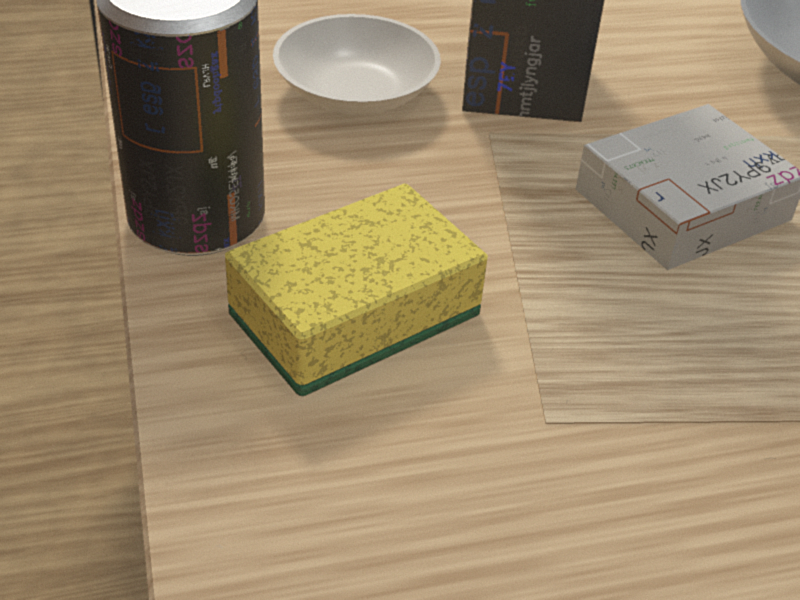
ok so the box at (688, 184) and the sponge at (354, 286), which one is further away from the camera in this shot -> the box
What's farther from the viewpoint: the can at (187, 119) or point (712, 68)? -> point (712, 68)
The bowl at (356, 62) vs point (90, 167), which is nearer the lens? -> the bowl at (356, 62)
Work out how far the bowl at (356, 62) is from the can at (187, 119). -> 20.2 centimeters
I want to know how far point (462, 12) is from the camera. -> 71.9 centimeters
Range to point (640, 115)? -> 64.2 centimeters
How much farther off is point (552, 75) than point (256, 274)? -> 14.2 centimeters
